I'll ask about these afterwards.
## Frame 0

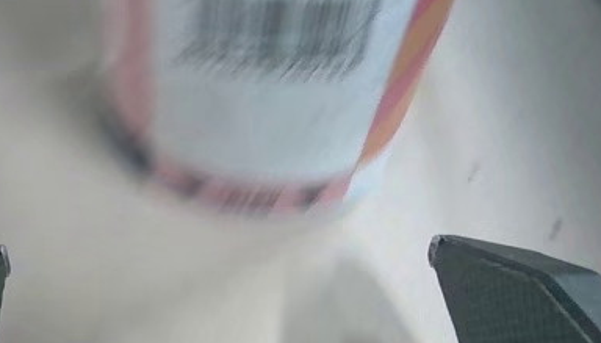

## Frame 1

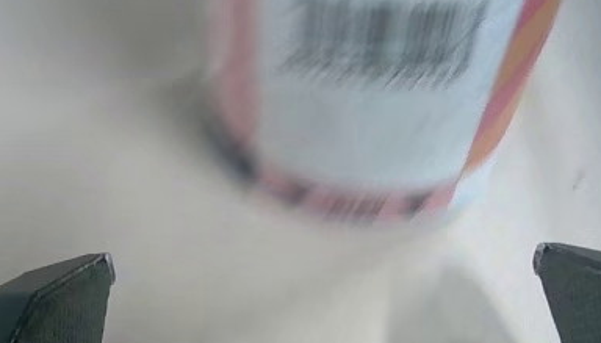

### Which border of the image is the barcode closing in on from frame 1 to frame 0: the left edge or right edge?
Left edge

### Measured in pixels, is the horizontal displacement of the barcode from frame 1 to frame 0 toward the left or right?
Left

